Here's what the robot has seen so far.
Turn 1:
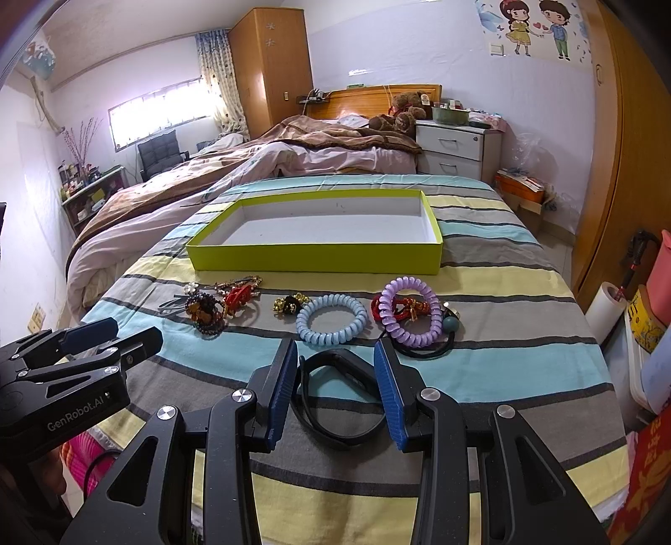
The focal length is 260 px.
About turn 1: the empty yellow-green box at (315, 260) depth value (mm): 245
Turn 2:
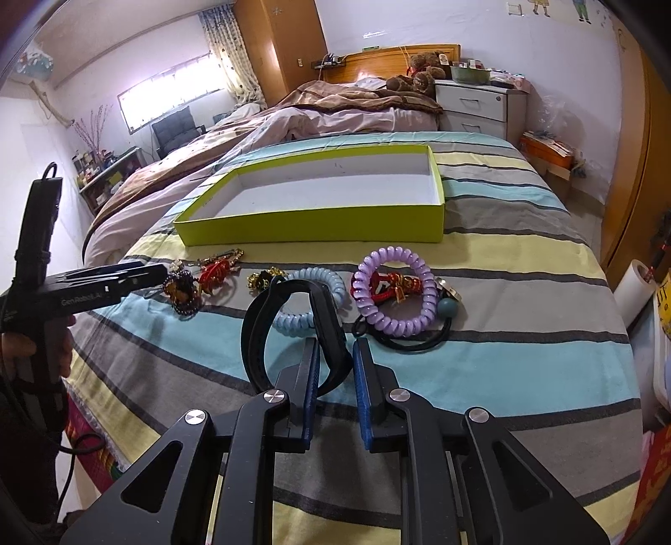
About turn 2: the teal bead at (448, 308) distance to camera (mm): 137
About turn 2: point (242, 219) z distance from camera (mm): 218
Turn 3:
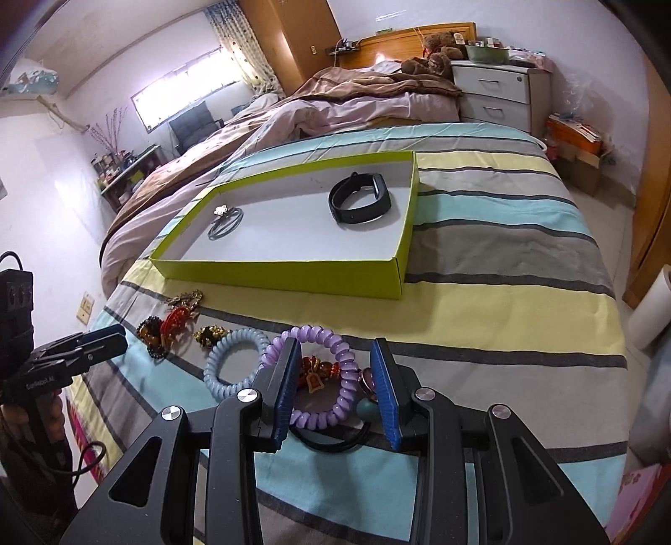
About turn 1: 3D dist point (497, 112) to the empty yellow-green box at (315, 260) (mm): 1693
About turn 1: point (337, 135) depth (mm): 1303
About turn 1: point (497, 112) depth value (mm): 1102
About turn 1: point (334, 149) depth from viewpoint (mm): 1087
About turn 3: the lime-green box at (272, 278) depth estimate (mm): 179
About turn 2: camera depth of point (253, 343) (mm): 131
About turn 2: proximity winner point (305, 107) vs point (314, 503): point (314, 503)
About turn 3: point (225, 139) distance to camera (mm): 1249
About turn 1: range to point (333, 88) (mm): 2007
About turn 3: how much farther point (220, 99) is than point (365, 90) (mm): 1250
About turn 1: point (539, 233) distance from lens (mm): 1208
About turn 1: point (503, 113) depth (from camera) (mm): 1070
